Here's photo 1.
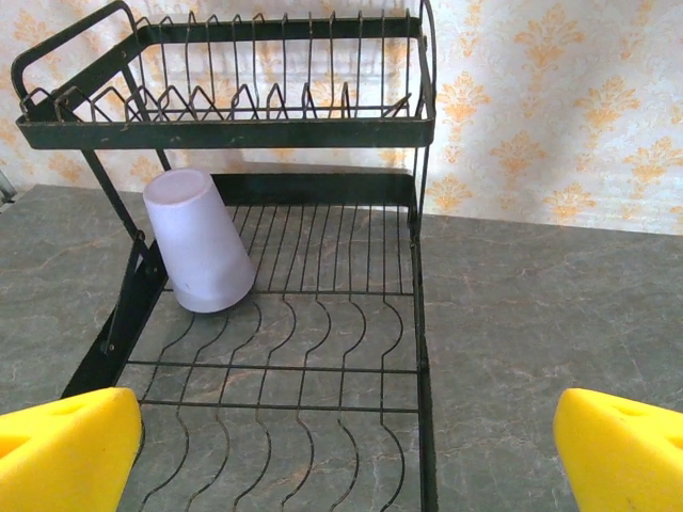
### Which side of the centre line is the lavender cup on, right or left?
left

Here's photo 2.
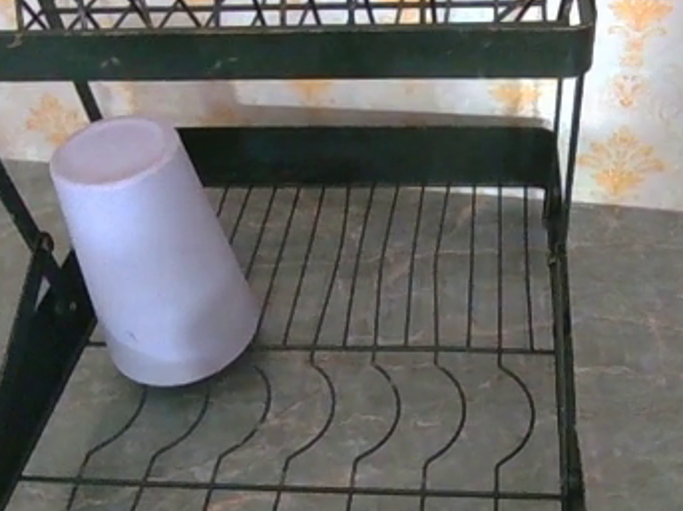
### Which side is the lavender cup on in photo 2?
left

